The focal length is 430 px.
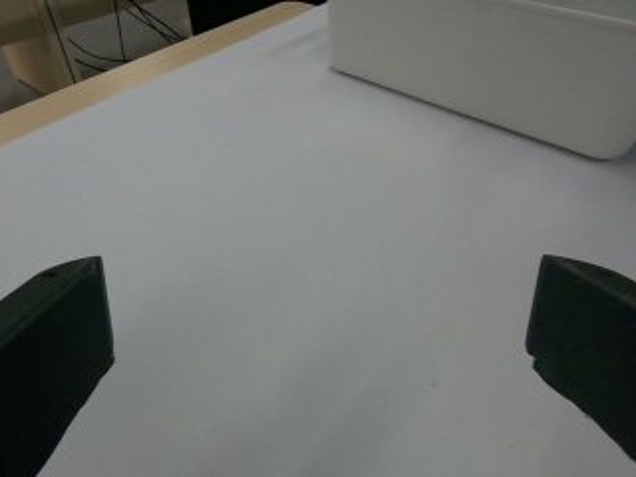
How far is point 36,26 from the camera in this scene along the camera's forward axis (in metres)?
1.358

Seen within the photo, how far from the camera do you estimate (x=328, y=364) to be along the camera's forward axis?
0.208m

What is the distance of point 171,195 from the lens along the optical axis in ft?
0.950

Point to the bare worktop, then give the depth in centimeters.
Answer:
(281, 229), 27.4 centimeters

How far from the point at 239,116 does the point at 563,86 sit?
24.6cm

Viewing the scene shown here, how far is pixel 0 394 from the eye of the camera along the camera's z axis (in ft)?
0.187

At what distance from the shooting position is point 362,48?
38.5 centimetres

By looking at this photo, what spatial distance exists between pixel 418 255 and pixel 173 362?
152 mm

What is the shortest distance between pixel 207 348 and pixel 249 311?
0.030 m

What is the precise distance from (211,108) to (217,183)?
11.0 centimetres

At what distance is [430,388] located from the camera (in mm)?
204

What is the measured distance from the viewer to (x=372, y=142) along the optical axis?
13.83 inches

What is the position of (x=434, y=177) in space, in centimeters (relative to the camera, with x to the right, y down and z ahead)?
(8.4, -4.4, 32.1)

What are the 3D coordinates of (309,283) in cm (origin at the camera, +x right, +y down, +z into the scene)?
(-0.5, 2.5, 24.4)

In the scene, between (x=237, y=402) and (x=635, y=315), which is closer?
(x=635, y=315)

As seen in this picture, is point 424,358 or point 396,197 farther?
point 396,197

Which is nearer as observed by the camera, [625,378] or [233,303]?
[625,378]

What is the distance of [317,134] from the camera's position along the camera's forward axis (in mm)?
356
